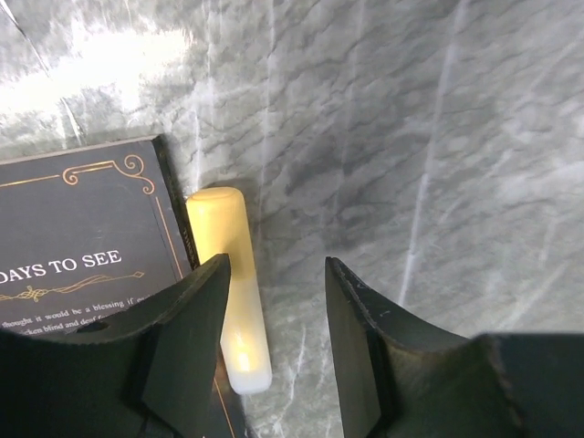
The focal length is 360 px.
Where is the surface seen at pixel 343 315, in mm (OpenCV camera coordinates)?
(15, 26, 99)

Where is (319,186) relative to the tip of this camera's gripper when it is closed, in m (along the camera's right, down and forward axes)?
(0.019, -0.034, 0.015)

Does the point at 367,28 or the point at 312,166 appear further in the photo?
the point at 312,166

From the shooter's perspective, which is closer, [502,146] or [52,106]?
[52,106]

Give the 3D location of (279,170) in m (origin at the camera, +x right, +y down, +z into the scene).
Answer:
(-0.005, -0.023, 0.159)

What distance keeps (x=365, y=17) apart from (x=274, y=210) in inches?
3.44

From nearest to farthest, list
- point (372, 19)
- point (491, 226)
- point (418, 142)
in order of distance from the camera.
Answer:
point (372, 19), point (418, 142), point (491, 226)

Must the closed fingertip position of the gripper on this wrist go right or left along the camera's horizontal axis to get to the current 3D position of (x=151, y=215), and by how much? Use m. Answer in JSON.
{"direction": "left", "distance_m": 0.055}

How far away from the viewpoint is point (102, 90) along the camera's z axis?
0.456 feet

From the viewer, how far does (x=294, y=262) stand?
0.586 feet

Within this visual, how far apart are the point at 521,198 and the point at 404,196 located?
0.061 m

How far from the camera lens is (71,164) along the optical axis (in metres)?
0.141

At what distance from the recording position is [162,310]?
87 mm

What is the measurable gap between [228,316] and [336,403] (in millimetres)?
109

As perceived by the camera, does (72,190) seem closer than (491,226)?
Yes

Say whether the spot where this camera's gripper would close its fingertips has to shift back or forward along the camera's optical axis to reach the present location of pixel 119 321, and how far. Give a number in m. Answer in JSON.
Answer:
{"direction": "back", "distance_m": 0.071}

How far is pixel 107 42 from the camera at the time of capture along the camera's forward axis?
13.3 centimetres

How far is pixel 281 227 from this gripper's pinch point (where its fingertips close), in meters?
0.026

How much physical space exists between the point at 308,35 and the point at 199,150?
0.210 ft

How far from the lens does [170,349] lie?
0.079 meters

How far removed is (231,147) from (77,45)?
6.8 centimetres

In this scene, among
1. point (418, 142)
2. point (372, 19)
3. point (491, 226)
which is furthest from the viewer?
point (491, 226)

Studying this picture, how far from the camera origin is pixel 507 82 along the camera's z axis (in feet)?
0.502

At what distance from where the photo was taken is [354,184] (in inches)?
6.50

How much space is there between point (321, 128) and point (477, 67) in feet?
0.231

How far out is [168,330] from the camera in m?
0.078

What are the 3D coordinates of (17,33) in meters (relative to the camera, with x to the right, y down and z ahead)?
(-0.099, -0.068, 0.129)
